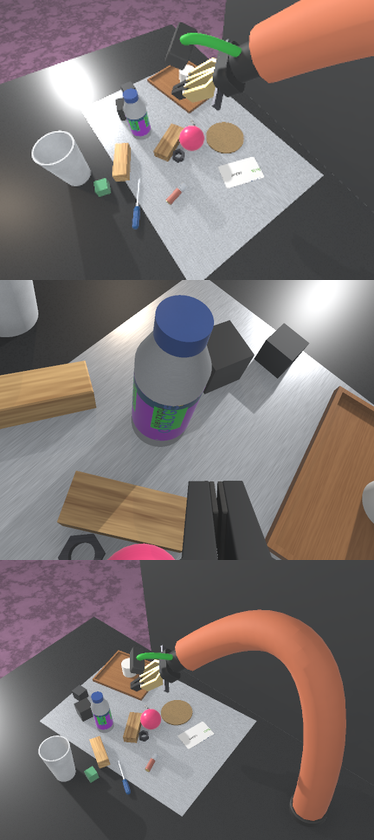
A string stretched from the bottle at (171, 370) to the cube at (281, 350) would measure 0.155 meters.
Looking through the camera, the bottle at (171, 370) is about 0.176 meters away.
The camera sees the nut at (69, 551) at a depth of 0.213 meters.
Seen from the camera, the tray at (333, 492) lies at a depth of 0.275 meters.
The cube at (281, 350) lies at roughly 0.293 meters from the camera.
